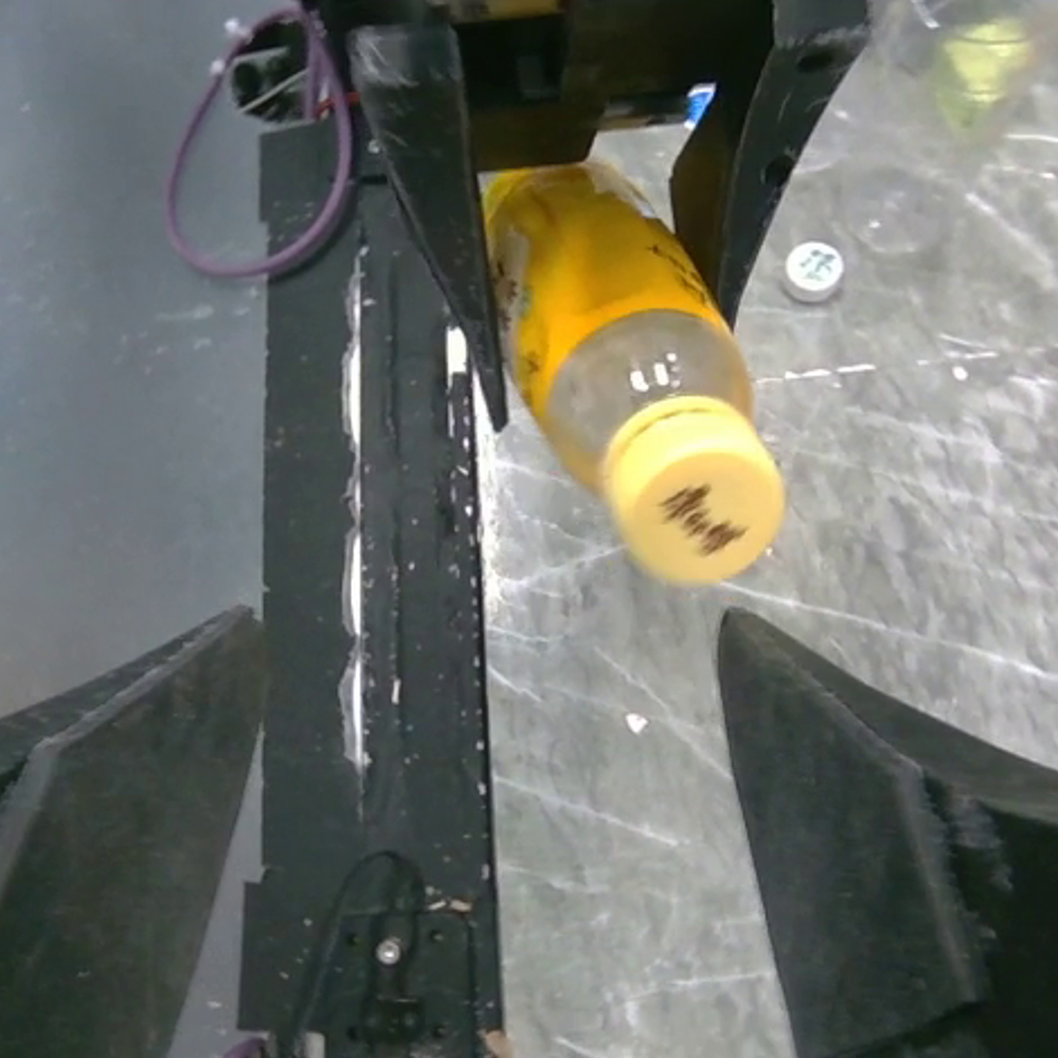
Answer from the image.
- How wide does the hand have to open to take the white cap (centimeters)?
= 3.0
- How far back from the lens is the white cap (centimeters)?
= 46.9
